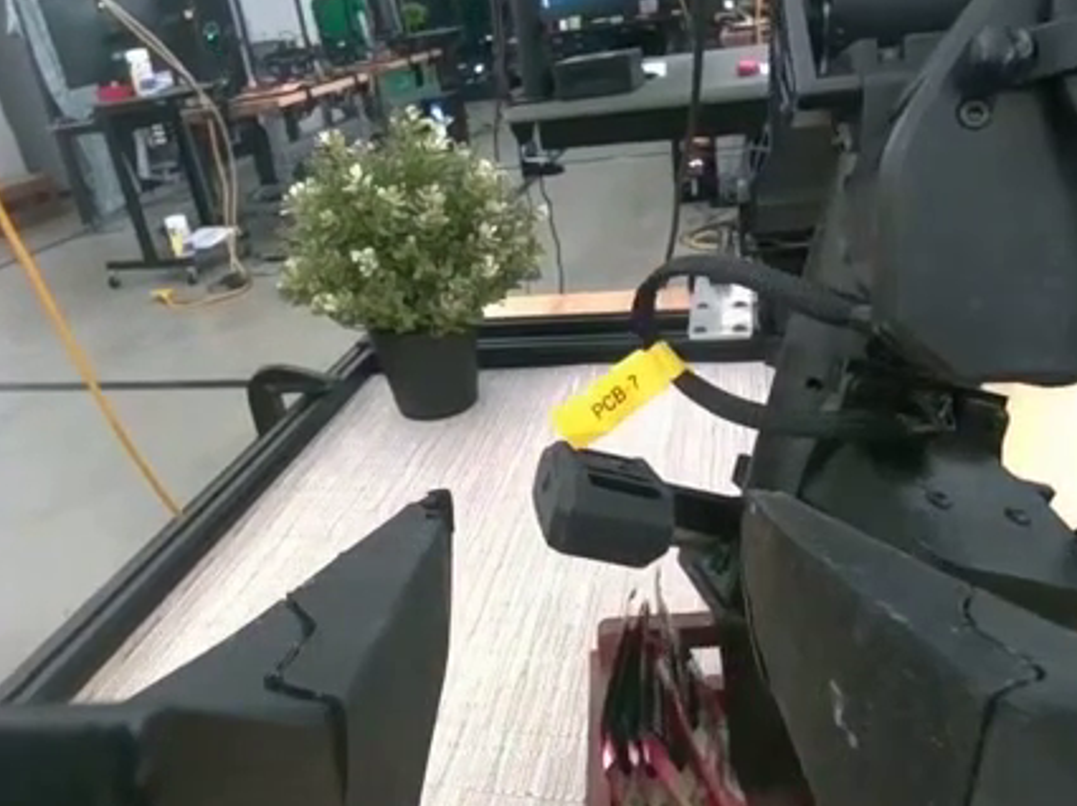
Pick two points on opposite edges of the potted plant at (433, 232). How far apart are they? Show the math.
True size ≈ 14.7 cm
Endpoints: (344, 324), (495, 170)
Size in the image = √((495 − 344)² + (324 − 170)²) = 216 px
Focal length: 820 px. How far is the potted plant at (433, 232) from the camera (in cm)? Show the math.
Distance from the camera = focal length × true size / size in the image = 820 × 14.7 / 216 = 55.8 cm
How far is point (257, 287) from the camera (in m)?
4.055
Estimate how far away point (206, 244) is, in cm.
416.2
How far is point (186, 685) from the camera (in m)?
0.060
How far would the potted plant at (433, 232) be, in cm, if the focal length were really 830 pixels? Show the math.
Distance from the camera = focal length × true size / size in the image = 830 × 14.7 / 216 = 56.5 cm
